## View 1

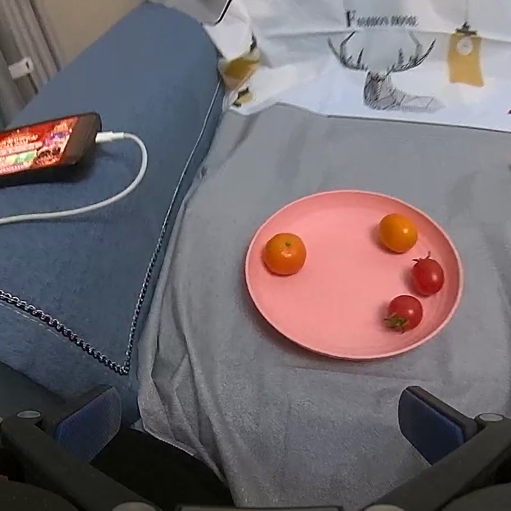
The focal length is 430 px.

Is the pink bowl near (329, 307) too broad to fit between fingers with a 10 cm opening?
Yes.

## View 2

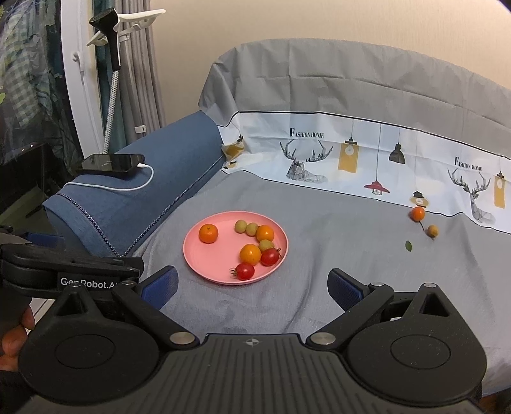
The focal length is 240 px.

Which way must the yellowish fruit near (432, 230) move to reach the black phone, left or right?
left

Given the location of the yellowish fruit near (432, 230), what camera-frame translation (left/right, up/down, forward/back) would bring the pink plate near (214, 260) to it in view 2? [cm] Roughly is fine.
51 to the right, 5 up, 2 forward

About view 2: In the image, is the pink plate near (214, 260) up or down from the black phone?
down

